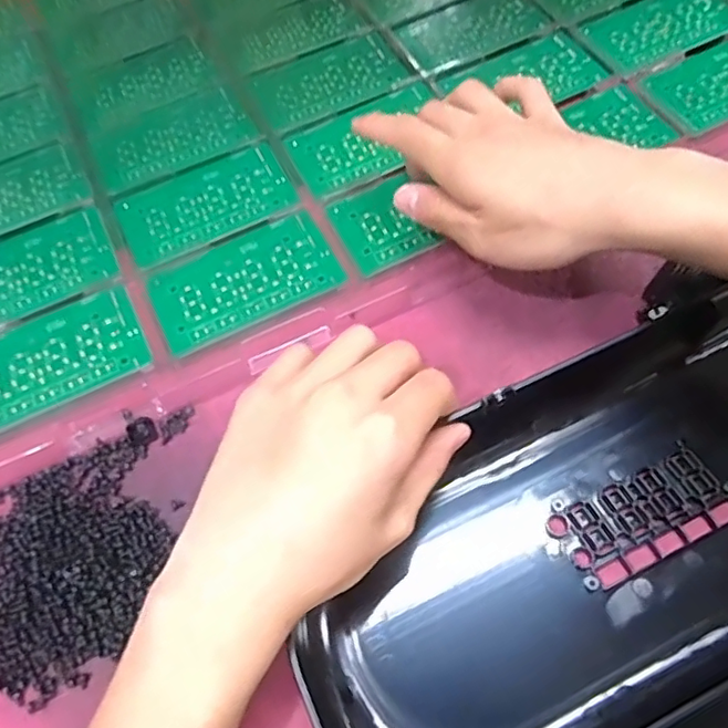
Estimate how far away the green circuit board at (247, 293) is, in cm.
36.9
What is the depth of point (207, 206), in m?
0.40
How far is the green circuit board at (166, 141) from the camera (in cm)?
43.4
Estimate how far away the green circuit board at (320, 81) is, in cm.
45.5
